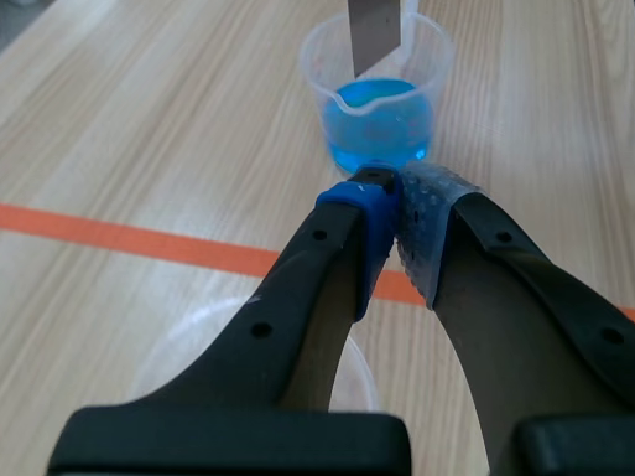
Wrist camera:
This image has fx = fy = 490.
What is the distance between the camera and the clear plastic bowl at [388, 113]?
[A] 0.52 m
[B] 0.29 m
B
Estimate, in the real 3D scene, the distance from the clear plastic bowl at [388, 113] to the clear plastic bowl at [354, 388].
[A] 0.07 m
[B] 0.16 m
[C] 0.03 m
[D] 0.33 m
B
